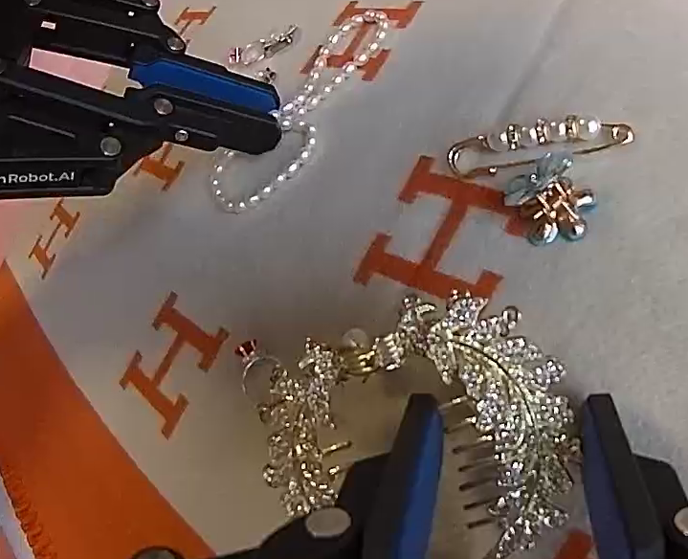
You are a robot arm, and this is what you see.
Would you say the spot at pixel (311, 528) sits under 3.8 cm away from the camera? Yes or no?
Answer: no
